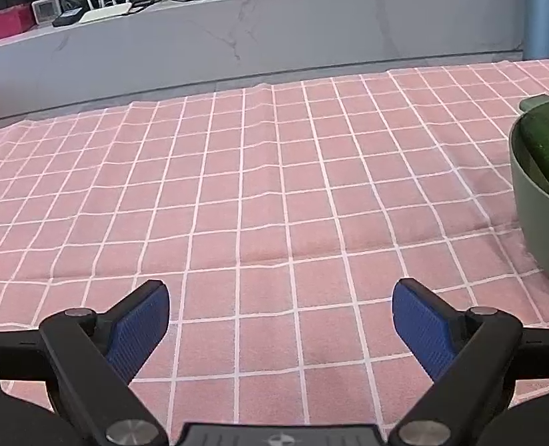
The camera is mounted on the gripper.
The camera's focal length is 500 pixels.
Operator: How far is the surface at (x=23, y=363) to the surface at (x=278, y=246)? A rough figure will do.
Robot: 29 cm.
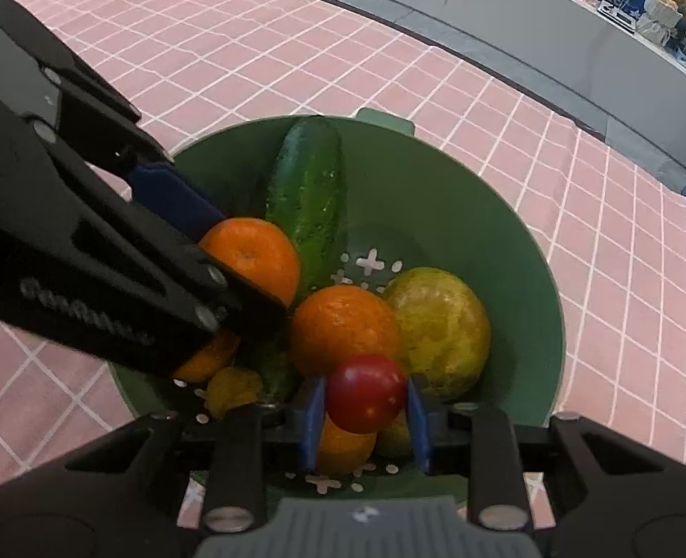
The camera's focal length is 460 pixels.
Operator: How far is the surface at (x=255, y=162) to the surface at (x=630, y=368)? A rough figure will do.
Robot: 28 cm.
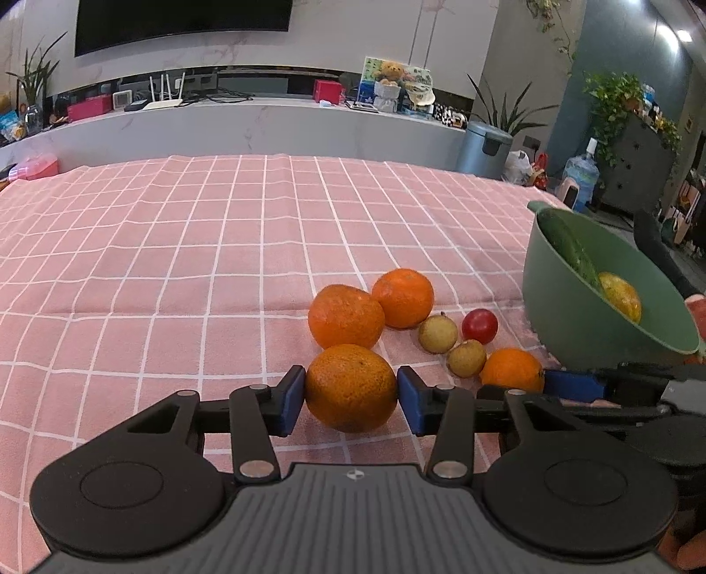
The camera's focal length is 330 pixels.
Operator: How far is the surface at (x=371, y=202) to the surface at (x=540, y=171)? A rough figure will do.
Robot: 210 cm.
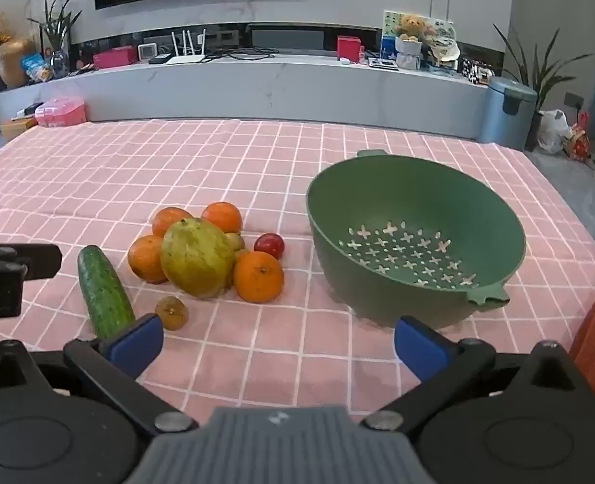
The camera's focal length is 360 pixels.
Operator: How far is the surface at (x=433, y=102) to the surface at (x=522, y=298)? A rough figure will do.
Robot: 156 cm.
